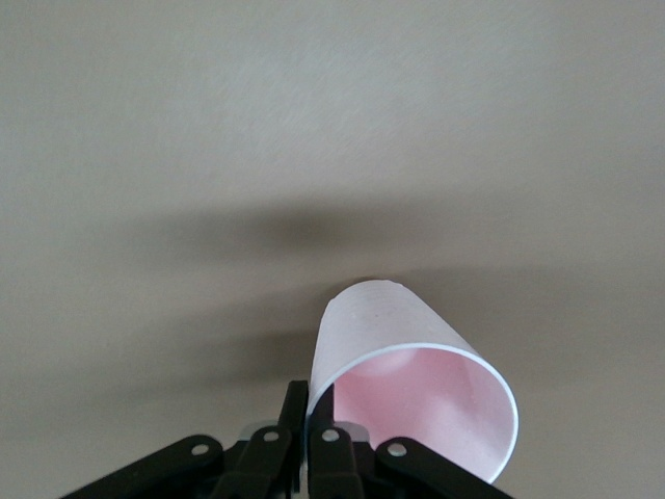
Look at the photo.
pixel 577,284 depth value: 234 millimeters
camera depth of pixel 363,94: 204 millimeters
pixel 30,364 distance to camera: 229 millimeters
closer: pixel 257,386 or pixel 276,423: pixel 276,423
